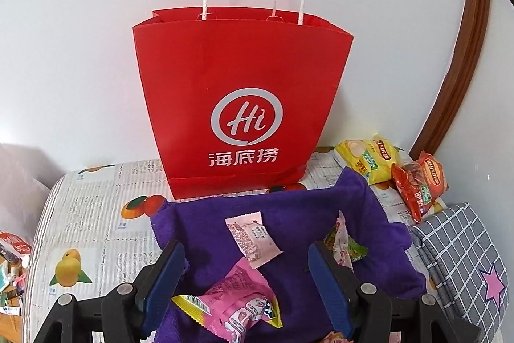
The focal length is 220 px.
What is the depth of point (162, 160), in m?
0.285
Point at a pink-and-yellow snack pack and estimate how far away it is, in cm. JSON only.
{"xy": [239, 305], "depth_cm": 19.1}
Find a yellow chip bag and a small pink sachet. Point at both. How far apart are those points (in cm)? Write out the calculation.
Yellow chip bag: at (368, 160), depth ≈ 38.0 cm
Small pink sachet: at (252, 238), depth ≈ 28.8 cm
Gap in the image plane ≈ 25.7 cm
Depth gap = 38.0 − 28.8 = 9.2 cm
Distance = √(gap in the image plane² + depth gap²) = √(25.7² + 9.2²) = 27.3 cm
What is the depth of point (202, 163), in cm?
30.1
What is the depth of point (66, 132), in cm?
31.7
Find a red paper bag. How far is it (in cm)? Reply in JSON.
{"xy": [243, 98], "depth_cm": 22.8}
